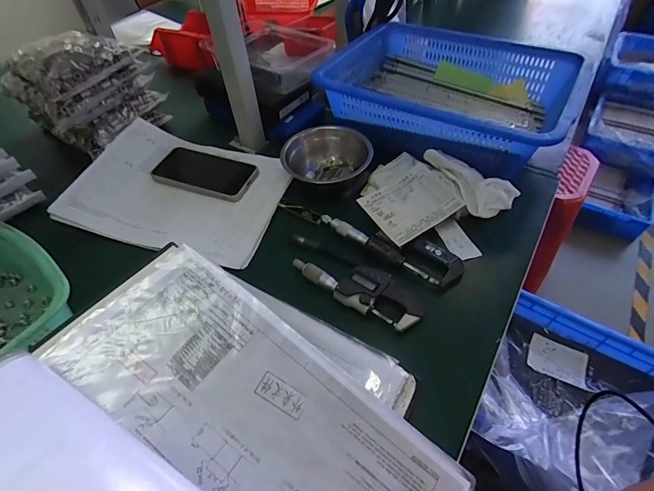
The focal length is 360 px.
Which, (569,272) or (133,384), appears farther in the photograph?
(569,272)

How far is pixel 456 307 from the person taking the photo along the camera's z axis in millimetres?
389

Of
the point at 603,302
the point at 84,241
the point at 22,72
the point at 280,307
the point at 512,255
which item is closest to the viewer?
the point at 280,307

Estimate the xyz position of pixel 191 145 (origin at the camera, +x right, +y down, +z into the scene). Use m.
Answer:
(-0.221, -0.163, 0.580)

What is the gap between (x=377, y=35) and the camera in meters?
0.620

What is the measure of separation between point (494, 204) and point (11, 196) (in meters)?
0.670

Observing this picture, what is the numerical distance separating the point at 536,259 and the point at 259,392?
42.10 inches

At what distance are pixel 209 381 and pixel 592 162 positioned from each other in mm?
1126

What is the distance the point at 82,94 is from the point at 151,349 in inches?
17.94

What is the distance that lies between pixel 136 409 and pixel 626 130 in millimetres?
1744

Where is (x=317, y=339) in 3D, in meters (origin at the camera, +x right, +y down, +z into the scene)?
(-0.009, 0.095, 0.361)

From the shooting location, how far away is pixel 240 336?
293 mm

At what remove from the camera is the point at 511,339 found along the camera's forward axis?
2.408ft

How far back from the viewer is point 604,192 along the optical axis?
135.9 centimetres

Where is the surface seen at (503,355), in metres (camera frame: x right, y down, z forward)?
(0.336, 0.210, 0.680)

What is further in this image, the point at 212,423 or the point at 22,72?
the point at 22,72

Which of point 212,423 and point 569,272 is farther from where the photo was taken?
point 569,272

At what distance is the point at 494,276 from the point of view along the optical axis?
1.376ft

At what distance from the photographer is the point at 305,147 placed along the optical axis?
1.692 ft

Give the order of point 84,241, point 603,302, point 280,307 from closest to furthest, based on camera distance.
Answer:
point 280,307, point 84,241, point 603,302

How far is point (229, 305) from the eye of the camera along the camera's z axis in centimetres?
30.4

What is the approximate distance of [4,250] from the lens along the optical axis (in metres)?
0.441
